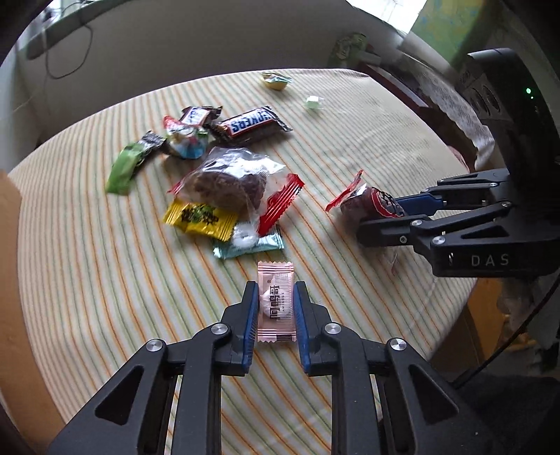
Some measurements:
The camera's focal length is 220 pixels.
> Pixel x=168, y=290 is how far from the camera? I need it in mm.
That's 117 millimetres.
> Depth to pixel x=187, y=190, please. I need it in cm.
It's about 13.8 centimetres away.
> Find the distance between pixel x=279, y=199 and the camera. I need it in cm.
Its depth is about 14.4 centimetres.
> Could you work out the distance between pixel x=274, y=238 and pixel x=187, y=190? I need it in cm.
~6.9 centimetres
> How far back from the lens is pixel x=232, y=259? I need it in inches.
About 5.3 inches from the camera.
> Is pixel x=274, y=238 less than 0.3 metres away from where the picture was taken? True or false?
true
